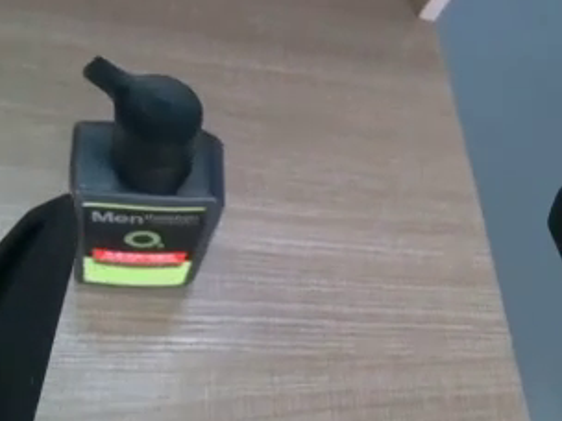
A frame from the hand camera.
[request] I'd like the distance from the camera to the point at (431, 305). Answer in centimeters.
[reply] 37.2
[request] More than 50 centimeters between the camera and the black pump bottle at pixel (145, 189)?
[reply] No.
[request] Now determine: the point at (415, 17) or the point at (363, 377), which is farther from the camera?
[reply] point at (415, 17)
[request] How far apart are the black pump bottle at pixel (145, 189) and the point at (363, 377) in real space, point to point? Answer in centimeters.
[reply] 17.3
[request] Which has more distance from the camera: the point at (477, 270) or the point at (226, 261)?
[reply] point at (477, 270)
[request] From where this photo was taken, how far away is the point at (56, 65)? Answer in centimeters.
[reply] 37.4
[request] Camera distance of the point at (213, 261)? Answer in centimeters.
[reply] 34.1
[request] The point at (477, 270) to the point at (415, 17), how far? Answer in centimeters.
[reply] 22.5
